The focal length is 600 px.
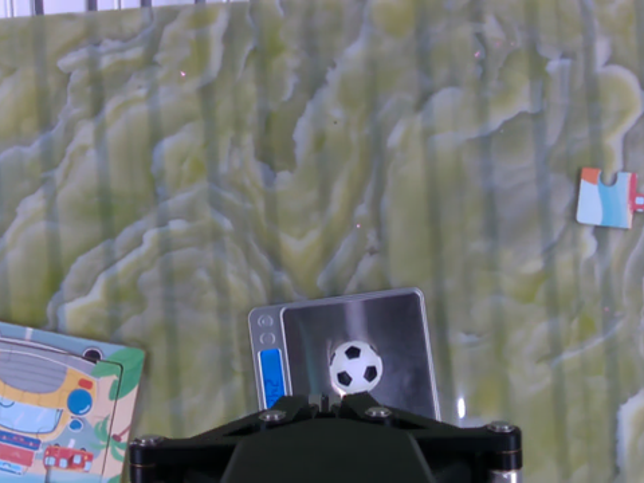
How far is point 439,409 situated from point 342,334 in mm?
88

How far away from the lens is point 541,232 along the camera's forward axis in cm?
44.0

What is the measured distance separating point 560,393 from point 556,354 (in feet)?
0.093

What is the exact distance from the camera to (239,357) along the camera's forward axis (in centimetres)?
44.4

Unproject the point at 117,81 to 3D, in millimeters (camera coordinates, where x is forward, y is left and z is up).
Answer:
(448, 149, 117)

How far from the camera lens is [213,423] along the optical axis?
0.444m

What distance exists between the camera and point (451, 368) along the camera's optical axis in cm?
43.9

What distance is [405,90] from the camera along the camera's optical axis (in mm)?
442

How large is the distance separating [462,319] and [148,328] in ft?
0.753

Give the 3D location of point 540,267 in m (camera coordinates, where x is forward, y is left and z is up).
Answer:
(0.439, -0.159, -0.019)

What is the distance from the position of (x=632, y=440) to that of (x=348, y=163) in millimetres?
289

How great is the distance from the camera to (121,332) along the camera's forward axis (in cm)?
44.6

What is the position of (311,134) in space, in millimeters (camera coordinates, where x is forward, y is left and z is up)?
(444, 7, 78)

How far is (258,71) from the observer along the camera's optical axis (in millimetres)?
445

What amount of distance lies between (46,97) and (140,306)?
16.7cm

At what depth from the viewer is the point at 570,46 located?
44.0 cm

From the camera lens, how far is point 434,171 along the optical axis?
44.1cm

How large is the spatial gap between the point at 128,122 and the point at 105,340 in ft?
0.524
